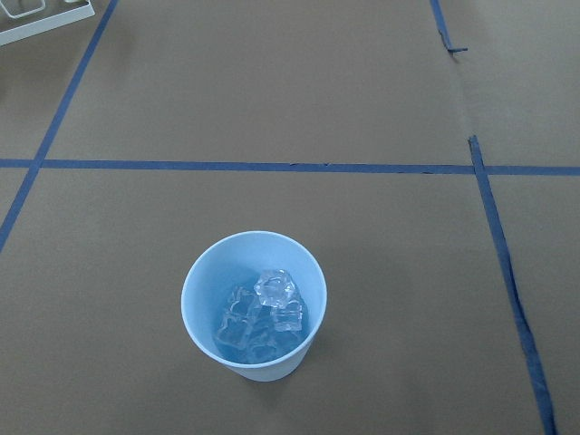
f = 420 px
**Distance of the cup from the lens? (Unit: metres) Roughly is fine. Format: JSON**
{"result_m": 0.26}

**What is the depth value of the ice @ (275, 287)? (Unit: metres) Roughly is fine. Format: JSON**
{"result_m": 0.27}

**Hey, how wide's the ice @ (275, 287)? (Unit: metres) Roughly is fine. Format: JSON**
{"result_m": 0.03}

